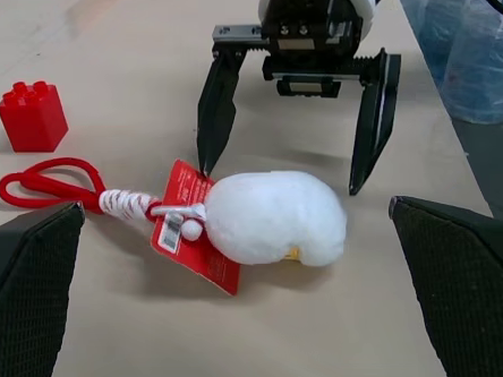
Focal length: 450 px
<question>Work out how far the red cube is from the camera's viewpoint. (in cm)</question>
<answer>Around 29.3 cm.</answer>
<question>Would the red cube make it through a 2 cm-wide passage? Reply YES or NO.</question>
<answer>NO</answer>
